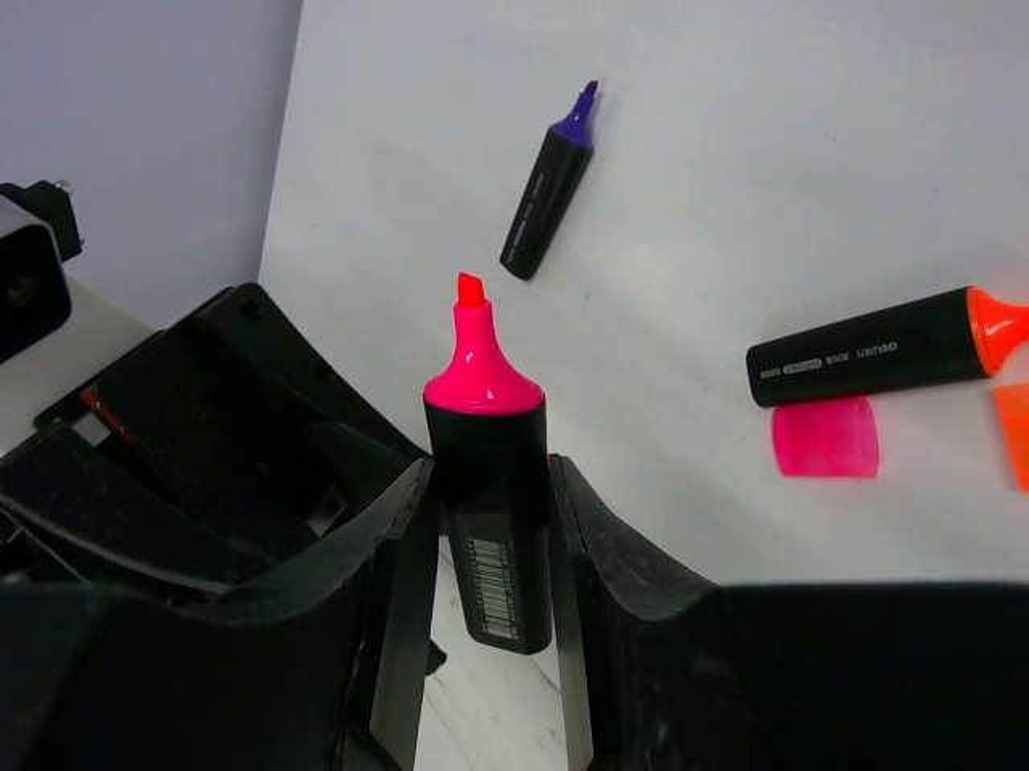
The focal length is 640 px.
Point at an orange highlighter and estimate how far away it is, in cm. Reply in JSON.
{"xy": [955, 336], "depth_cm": 18.0}
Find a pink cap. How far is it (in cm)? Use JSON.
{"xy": [820, 437], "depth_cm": 21.1}
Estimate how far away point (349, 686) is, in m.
0.065
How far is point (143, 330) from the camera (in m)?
0.209
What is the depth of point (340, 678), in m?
0.061
